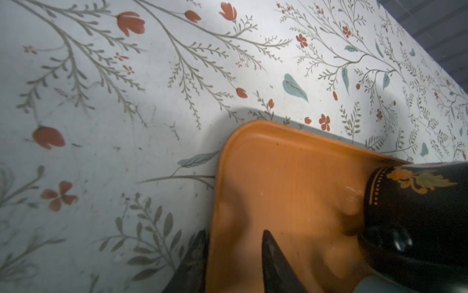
Tell me the horizontal and vertical moves to align the end effector with the orange tray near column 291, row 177. Give it in mm. Format: JSON Count left and down as positive.
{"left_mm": -46, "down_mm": -9}
Test item: indicate whether the black mug is located left or right of the gripper. Format: JSON
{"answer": "right"}
How much farther forward along the gripper's pointing direction is the orange tray than the fingertips? Give it in mm. Format: JSON
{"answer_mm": 43}
